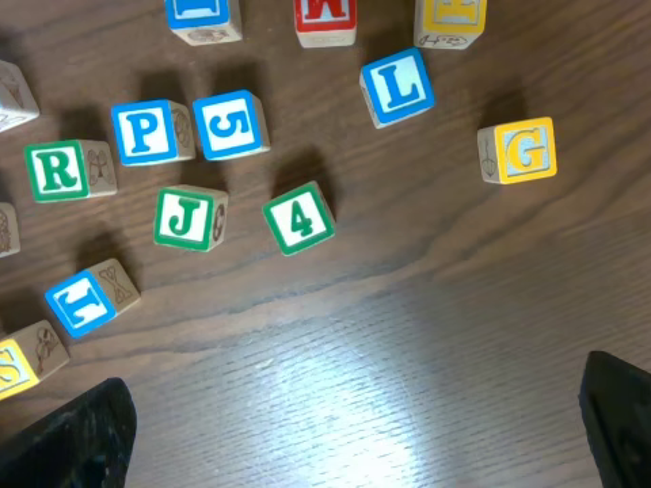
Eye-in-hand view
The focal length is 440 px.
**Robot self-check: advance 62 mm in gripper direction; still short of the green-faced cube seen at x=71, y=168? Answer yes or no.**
yes

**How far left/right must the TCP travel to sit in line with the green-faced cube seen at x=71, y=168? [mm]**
left: 141 mm

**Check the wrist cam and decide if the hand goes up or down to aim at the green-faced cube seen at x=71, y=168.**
up

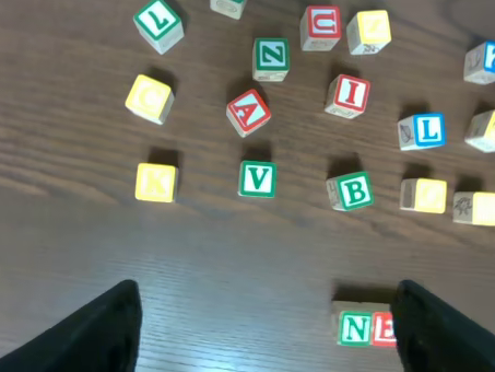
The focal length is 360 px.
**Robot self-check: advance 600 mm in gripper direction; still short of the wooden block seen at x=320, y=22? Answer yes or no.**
no

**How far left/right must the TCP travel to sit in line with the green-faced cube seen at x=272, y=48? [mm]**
right: 8 mm

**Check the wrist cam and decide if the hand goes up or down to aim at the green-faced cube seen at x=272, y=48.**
up

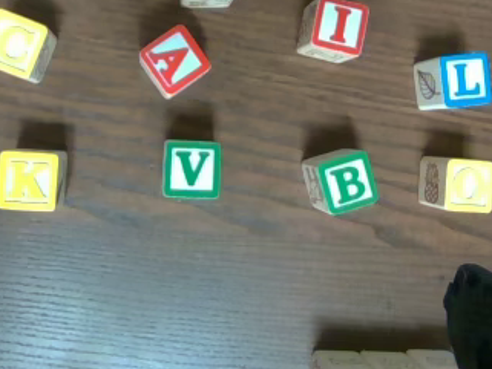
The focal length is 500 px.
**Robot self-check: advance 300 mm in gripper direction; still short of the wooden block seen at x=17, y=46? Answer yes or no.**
no

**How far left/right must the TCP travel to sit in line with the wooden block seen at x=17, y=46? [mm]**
left: 96 mm

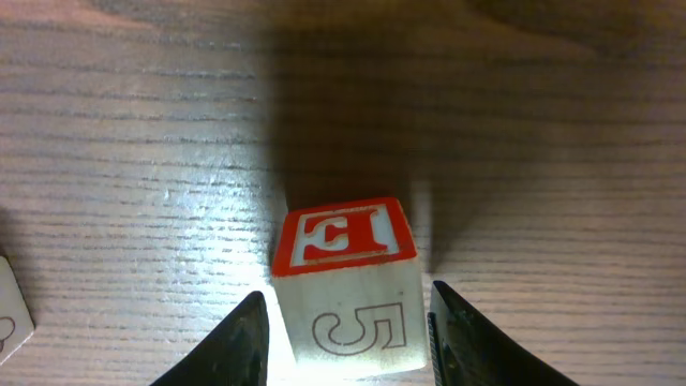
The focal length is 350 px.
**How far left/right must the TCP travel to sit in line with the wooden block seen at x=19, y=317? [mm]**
left: 96 mm

